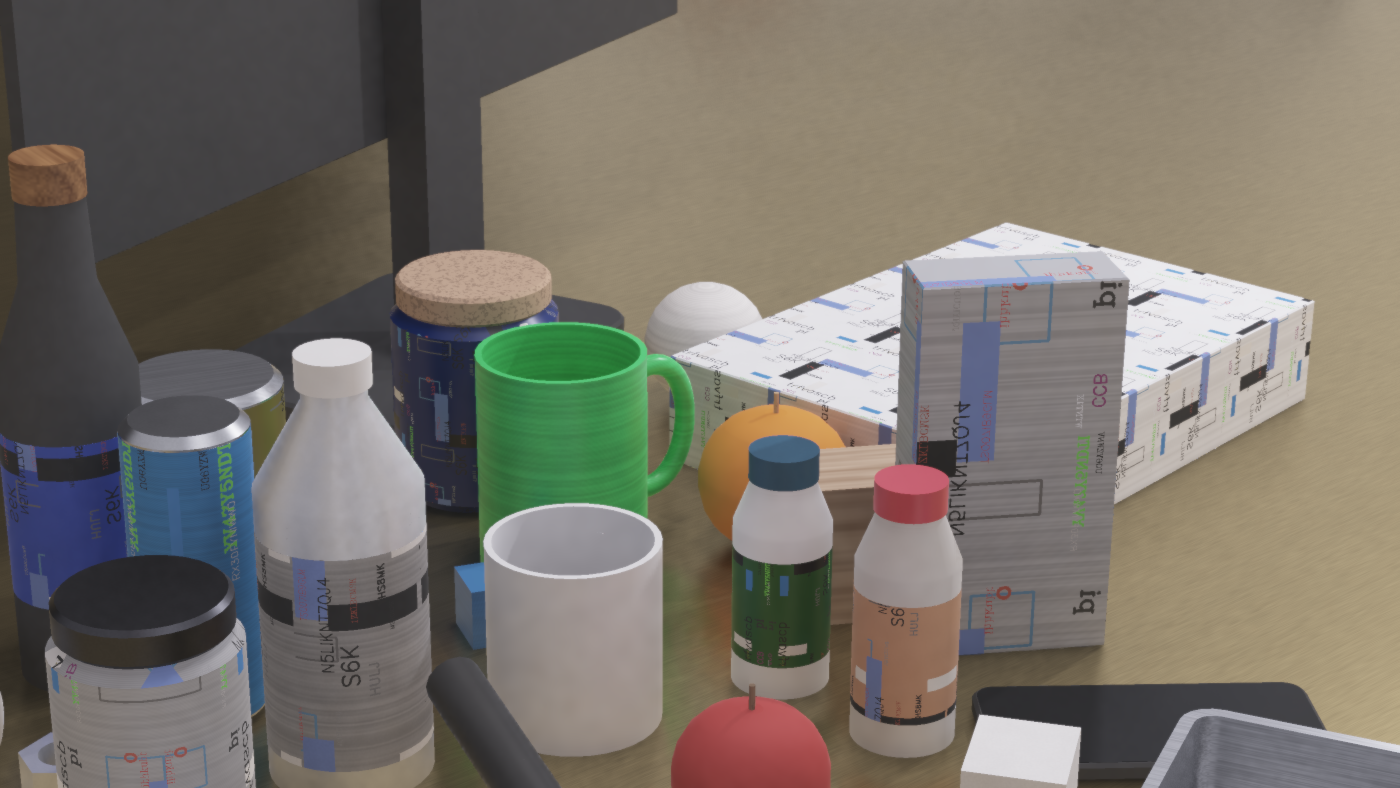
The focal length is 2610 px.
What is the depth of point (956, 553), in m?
1.052
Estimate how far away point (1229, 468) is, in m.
1.349
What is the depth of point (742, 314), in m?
1.398
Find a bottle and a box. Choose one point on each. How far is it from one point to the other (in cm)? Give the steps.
Bottle: pixel (906, 618), depth ≈ 104.6 cm
Box: pixel (1019, 434), depth ≈ 111.7 cm
Offset in the image plane ≈ 9.1 cm
Depth offset = 111.7 − 104.6 = 7.1 cm
Distance = √(offset in the image plane² + depth offset²) = √(9.1² + 7.1²) = 11.5 cm
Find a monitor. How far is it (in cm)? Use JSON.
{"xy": [287, 111], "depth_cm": 133.0}
